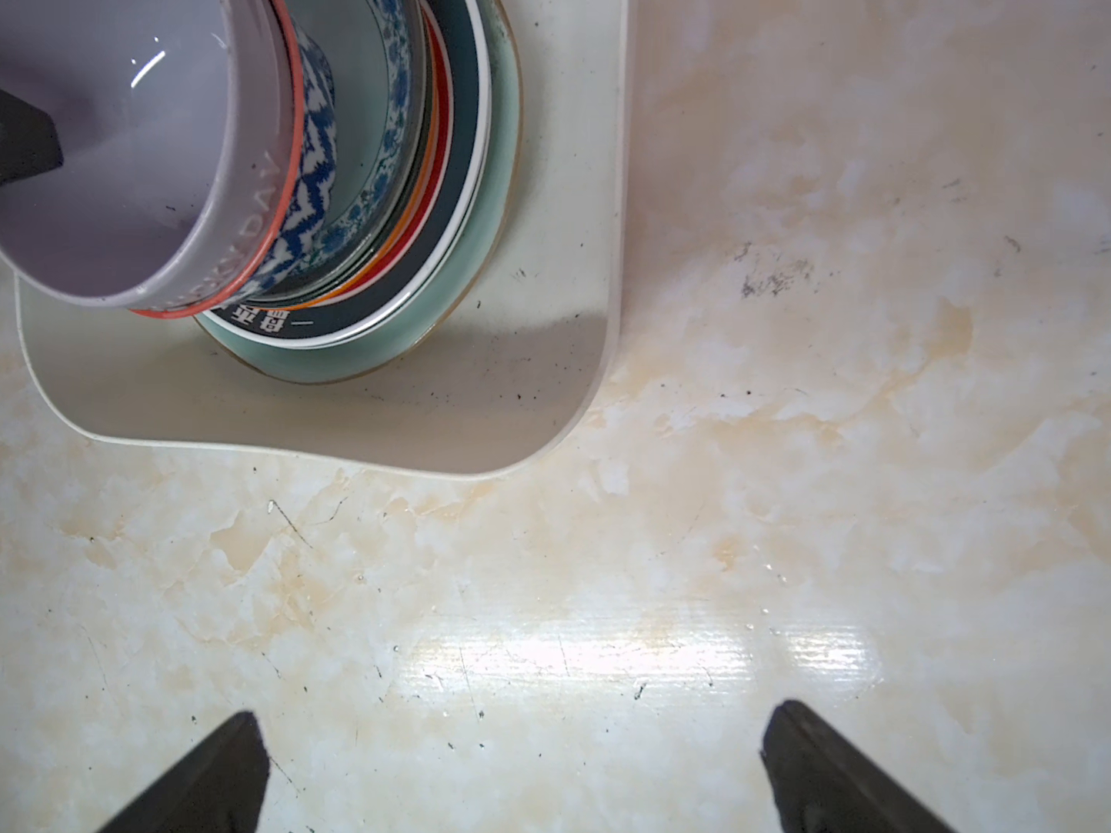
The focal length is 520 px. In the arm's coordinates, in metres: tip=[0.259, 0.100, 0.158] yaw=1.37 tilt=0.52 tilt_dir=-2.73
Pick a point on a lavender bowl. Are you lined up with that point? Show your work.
Lavender bowl: at (118, 144)
Going straight down, the gripper lands at: (615, 541)
Offset right in the image ≈ -0.162 m
Offset up in the image ≈ 0.144 m
Image right, in the arm's axes = (cos(yaw), sin(yaw)) = (cos(1.37), sin(1.37)) = (0.199, 0.980)
Image up, in the arm's axes = (-sin(yaw), cos(yaw)) = (-0.980, 0.199)
Move = offset right × image right + offset up × image up = -0.162 × (0.199, 0.980) + 0.144 × (-0.980, 0.199) = (-0.173, -0.130) m
Target = tip + move = (0.259, 0.100) + (-0.173, -0.130) = (0.086, -0.030) m
Distance to move = √((-0.173)² + (-0.130)²) = 0.216 m
Lined up (within 0.02 m)? 0.216 ≥ 0.02, so no
